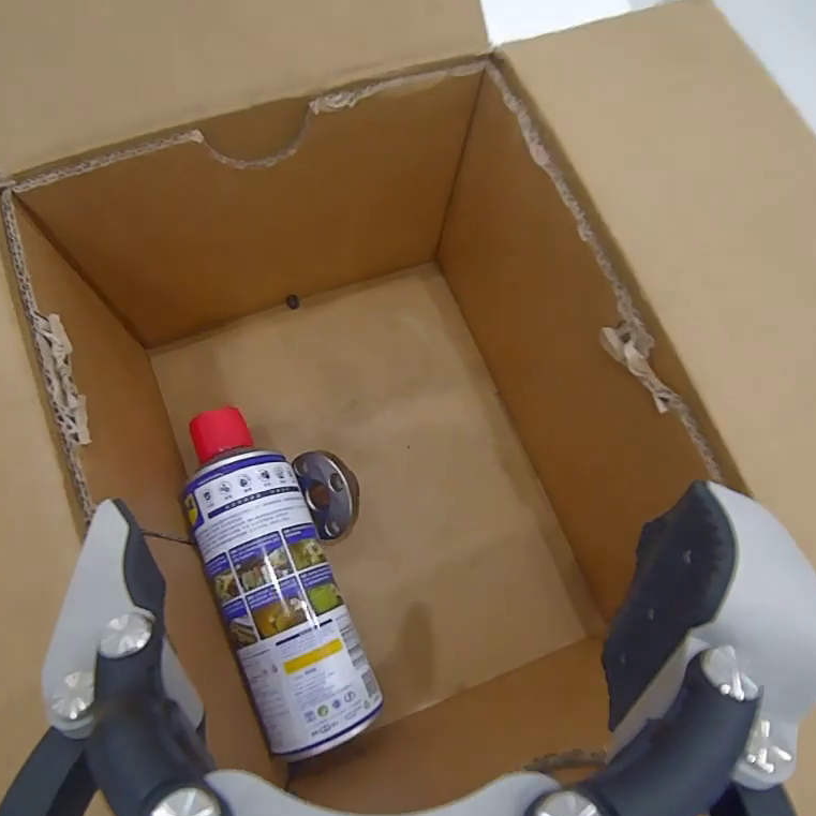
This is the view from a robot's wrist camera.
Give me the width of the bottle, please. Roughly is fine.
0.06m

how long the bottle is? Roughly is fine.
0.19m

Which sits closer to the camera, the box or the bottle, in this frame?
the box

